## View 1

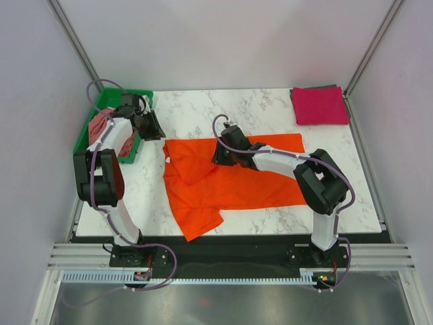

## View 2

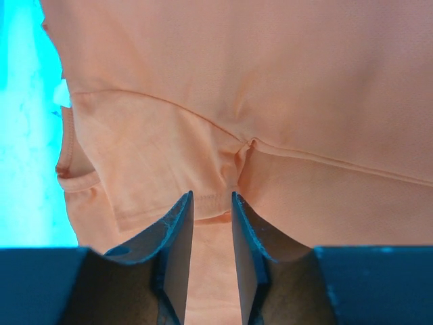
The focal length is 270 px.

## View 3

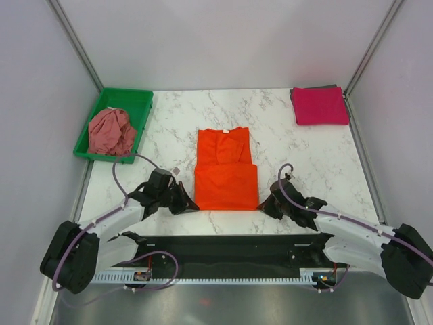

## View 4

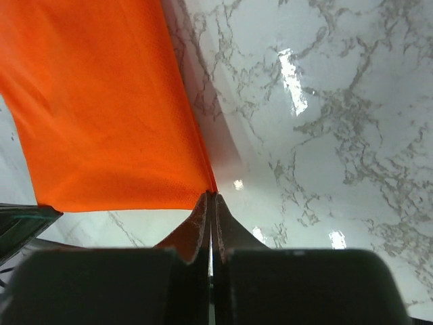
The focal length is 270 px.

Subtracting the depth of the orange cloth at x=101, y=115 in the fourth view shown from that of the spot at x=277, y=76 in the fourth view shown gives -69mm.
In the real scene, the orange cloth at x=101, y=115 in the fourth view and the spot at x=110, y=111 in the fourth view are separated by 12mm, point to point.
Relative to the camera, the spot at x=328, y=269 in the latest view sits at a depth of 32mm.
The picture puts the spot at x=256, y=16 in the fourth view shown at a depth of 116mm.
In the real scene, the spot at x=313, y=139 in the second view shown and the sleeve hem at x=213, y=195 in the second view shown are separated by 83mm, point to point.
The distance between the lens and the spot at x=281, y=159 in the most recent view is 140mm.
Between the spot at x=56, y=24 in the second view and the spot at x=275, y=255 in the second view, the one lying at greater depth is the spot at x=56, y=24 in the second view.
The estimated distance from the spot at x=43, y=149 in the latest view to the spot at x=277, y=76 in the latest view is 241mm.
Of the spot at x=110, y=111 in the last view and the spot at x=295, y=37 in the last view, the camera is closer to the spot at x=295, y=37 in the last view.
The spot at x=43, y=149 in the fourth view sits 257mm from the camera.
